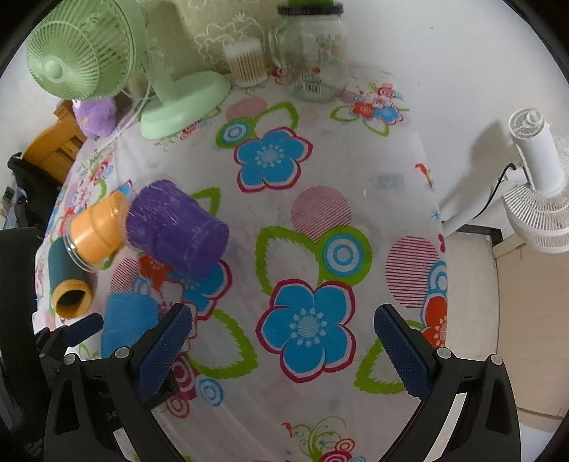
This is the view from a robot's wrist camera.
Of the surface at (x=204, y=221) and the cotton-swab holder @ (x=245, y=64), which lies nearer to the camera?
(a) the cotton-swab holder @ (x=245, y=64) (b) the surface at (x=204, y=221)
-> b
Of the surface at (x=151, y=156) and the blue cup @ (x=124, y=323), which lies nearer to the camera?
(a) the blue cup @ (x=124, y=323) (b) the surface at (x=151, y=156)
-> a
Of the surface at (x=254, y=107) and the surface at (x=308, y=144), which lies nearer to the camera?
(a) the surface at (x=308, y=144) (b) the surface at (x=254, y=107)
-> a
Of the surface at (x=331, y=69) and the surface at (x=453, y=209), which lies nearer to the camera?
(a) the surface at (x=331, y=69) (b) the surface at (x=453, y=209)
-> a
